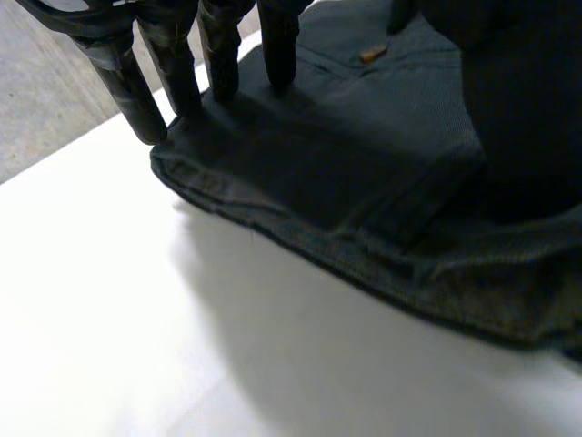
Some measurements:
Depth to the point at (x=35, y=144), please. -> The camera's distance to the point at (x=35, y=144) comes out to 51.4cm.
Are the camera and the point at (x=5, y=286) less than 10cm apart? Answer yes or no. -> no
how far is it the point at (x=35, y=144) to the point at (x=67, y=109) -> The distance of the point at (x=35, y=144) from the point at (x=67, y=109) is about 6.8cm.
